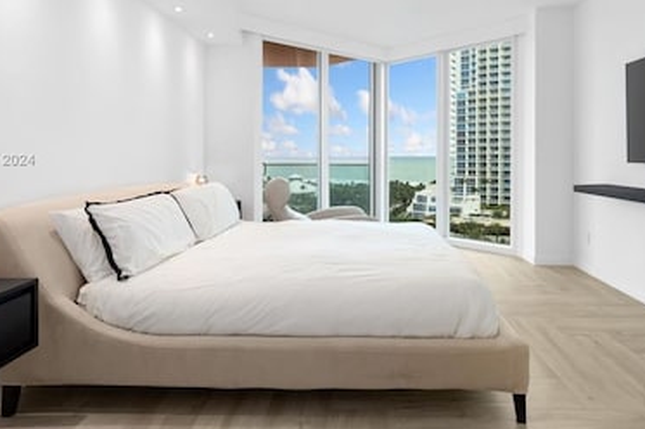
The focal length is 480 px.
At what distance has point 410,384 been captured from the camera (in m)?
2.15

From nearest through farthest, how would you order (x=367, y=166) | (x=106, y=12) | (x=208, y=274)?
(x=208, y=274) → (x=106, y=12) → (x=367, y=166)

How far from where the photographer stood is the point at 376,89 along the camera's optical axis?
21.4 feet

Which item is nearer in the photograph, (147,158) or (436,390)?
(436,390)

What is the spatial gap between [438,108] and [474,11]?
1.44 m

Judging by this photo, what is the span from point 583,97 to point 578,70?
0.31 m

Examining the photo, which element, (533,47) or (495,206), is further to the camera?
(495,206)

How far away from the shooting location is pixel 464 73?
5.67 metres

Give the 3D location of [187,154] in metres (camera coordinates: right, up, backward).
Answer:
(-1.31, 0.61, -4.83)

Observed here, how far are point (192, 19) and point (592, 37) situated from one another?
3772 millimetres

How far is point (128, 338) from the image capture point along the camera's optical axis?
2276mm

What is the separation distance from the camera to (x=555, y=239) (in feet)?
15.8

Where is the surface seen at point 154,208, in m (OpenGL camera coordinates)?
(-0.98, 0.05, -2.96)

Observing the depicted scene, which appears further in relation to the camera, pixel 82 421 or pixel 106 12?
pixel 106 12

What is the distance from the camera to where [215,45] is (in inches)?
207

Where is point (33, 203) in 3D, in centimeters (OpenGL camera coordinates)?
(-147, 8, -263)

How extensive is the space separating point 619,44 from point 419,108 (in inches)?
110

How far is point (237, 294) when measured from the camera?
225cm

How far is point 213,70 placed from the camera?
5276 mm

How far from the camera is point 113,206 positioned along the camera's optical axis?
2710mm

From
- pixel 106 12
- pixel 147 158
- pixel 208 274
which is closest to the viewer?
pixel 208 274

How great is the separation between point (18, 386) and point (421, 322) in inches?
71.6

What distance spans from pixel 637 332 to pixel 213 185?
3300mm
